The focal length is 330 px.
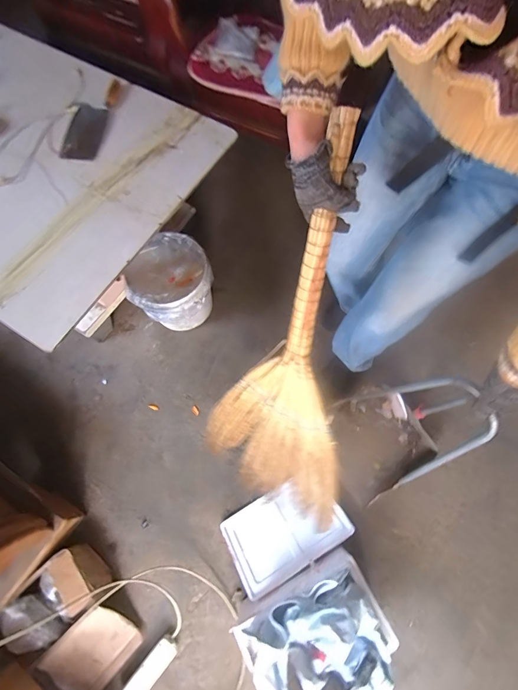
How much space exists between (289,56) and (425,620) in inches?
51.34

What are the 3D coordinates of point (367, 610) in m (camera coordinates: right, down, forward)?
(0.249, 0.610, 0.761)

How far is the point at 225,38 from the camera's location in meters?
1.320

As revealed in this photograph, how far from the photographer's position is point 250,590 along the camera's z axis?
87.8 centimetres

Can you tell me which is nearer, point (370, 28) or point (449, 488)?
point (370, 28)

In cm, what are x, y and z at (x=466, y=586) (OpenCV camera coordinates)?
(59.3, 68.9, 94.4)

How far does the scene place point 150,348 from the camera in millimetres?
1166

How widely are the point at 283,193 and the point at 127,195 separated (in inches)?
29.16

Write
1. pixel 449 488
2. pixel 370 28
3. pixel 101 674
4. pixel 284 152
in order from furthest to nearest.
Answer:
pixel 284 152
pixel 449 488
pixel 101 674
pixel 370 28

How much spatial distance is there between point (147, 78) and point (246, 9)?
1.627ft

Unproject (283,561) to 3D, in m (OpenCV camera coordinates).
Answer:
(0.067, 0.592, 0.905)

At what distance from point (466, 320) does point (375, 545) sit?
0.819 metres

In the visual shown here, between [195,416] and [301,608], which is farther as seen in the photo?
[195,416]

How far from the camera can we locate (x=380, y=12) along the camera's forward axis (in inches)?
7.08

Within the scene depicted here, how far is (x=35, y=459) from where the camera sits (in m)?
1.048

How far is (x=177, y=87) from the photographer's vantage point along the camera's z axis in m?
1.405

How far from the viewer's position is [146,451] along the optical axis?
105.0 cm

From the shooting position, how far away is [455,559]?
0.971 metres

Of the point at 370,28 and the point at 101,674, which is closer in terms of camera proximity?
the point at 370,28

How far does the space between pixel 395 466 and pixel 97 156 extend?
4.112 feet

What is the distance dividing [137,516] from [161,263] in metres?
0.779

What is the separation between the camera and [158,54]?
1.339 m

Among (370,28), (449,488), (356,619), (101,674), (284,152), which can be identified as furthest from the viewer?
(284,152)
